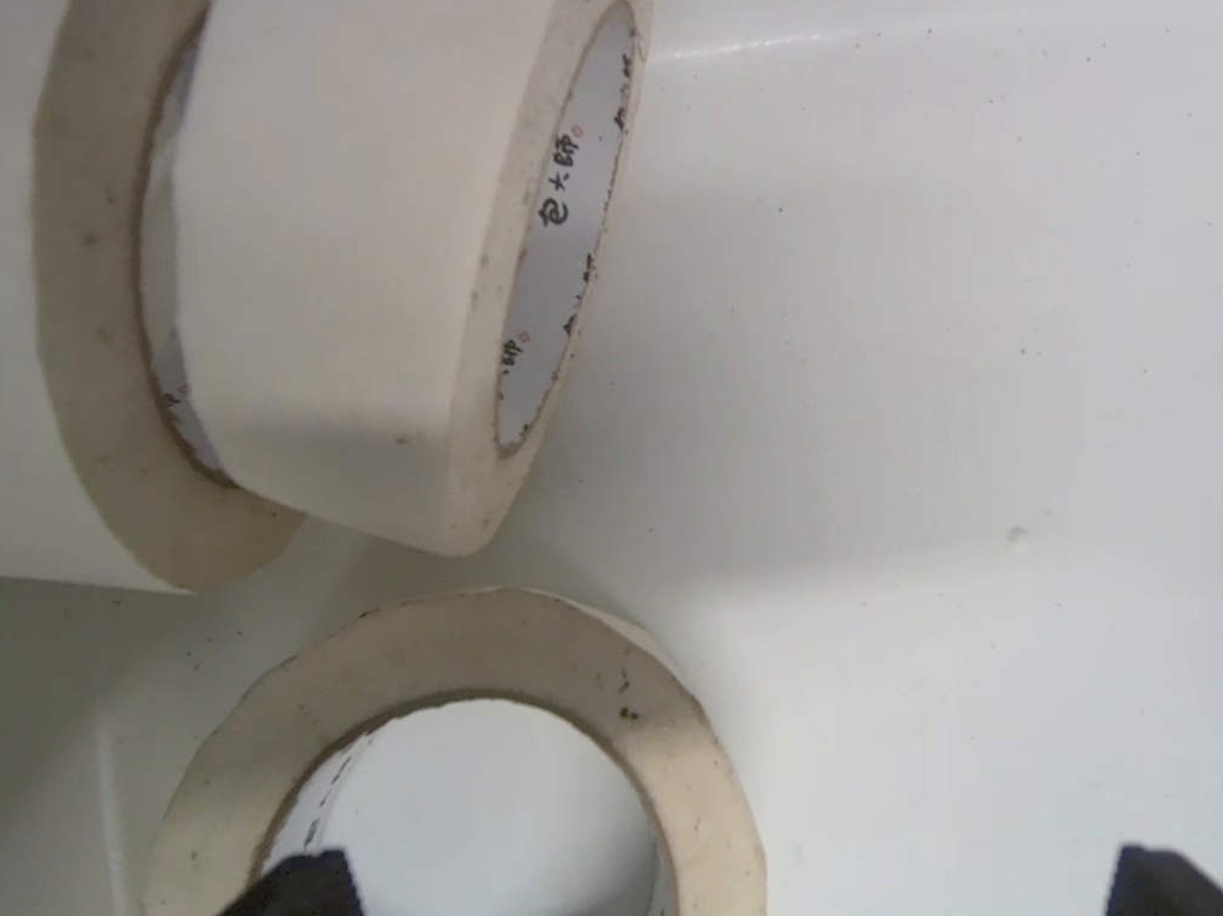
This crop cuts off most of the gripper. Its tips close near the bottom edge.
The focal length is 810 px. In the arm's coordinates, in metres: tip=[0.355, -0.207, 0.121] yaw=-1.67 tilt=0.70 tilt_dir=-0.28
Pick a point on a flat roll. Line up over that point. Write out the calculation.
Flat roll: pixel (694, 790)
Spot straight below the gripper: (671, 781)
Error right in the picture ~ 0.004 m
Error up in the picture ~ -0.002 m
Picture right, in the arm's axes = (cos(yaw), sin(yaw)) = (cos(-1.67), sin(-1.67)) = (-0.099, -0.995)
Picture up, in the arm's axes = (-sin(yaw), cos(yaw)) = (0.995, -0.099)
Move = error right * picture right + error up * picture up = 0.004 * (-0.099, -0.995) + (-0.002) * (0.995, -0.099) = (-0.002, -0.004) m
Target = tip + move = (0.355, -0.207) + (-0.002, -0.004) = (0.353, -0.211) m
Length of the move = sqrt((-0.002)**2 + (-0.004)**2) = 0.004 m
Lined up before the move (within 0.02 m)? 0.004 < 0.02, so yes
